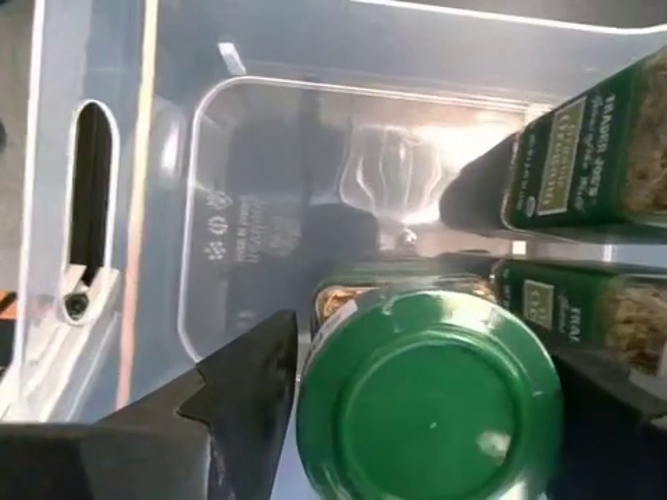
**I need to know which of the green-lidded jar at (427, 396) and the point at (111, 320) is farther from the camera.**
point at (111, 320)

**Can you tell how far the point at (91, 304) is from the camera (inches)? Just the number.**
7.2

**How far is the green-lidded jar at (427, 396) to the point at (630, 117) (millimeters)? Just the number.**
93

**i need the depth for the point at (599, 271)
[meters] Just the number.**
0.125

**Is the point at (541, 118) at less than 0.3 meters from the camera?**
Yes

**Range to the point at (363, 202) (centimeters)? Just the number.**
18.6

